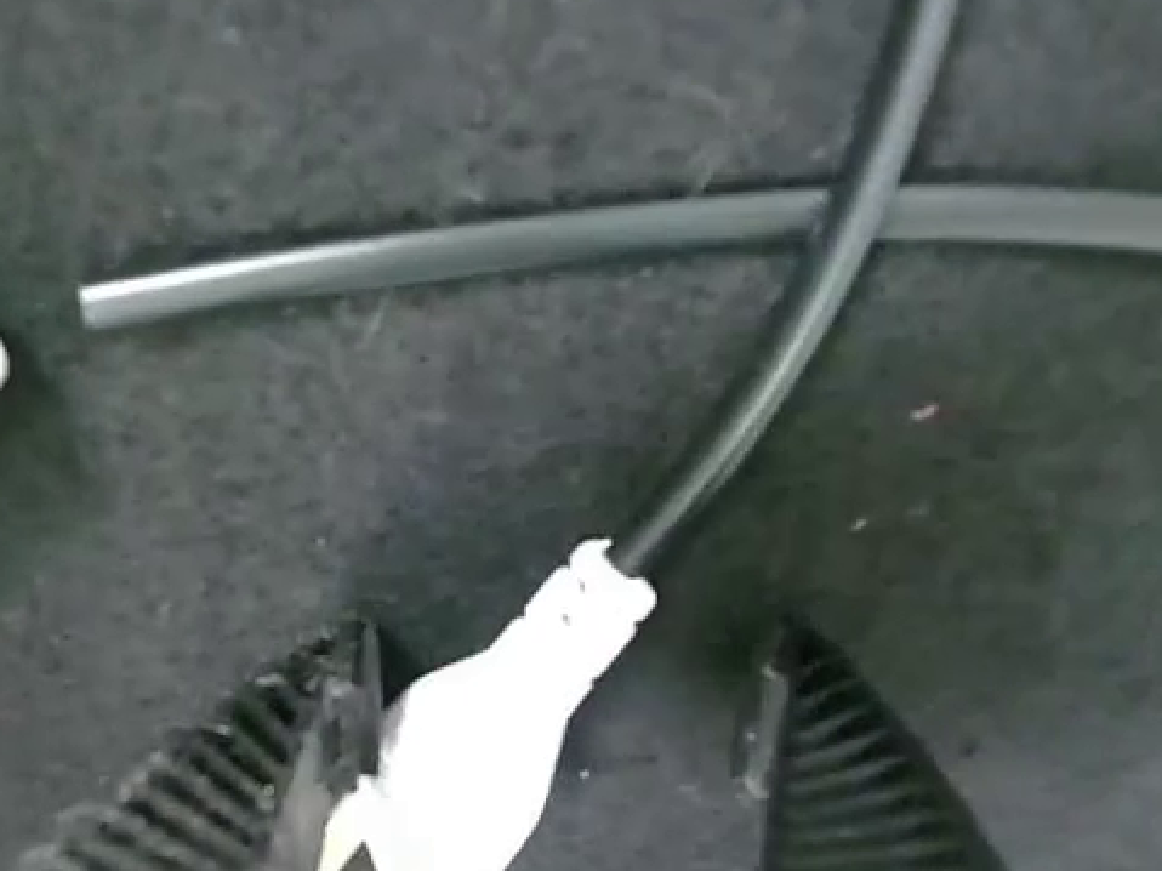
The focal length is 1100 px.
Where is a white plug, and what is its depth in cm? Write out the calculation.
Position in the image: (474, 765)
Edge pixels: (389, 713), (547, 792)
Size in the image = sqrt((547 - 389)**2 + (792 - 713)**2) = 177 px
True size ~ 1.9 cm
Depth = focal length * true size / size in the image = 1100 * 1.9 / 177 = 11.8 cm
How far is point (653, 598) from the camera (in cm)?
11.3
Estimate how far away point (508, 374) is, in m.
0.103
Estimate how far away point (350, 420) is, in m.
0.106
